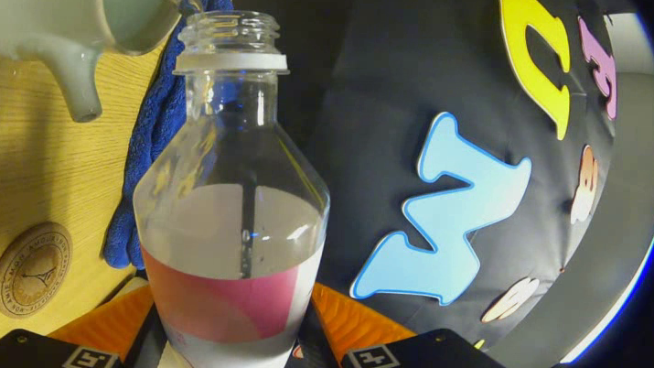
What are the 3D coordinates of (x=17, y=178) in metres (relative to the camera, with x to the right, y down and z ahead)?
(-0.173, 0.002, 0.096)

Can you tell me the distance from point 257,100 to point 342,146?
0.330 m

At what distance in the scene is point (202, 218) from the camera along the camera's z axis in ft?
0.235

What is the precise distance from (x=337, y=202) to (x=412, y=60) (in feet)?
0.861

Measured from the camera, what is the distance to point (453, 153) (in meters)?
0.442

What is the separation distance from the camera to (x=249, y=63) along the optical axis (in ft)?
0.238

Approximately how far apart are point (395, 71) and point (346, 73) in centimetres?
7.6

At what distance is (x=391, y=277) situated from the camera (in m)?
0.499

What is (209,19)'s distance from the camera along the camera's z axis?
6.6cm

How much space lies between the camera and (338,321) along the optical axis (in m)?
0.110

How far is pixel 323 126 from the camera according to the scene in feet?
1.291

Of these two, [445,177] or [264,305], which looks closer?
[264,305]

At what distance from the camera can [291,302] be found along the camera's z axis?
0.311 ft

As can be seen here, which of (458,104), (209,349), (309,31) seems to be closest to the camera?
(209,349)

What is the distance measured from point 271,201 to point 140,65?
21.9cm

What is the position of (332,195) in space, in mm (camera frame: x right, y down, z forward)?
(9, 19, 426)

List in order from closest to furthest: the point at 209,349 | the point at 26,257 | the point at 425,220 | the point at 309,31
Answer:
the point at 209,349
the point at 26,257
the point at 309,31
the point at 425,220

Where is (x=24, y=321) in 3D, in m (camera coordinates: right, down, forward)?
(-0.222, 0.146, 0.111)

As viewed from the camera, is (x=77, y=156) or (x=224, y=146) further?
(x=77, y=156)

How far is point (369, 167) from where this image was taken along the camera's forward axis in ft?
1.386

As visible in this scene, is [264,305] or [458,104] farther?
[458,104]

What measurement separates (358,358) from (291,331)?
0.131ft
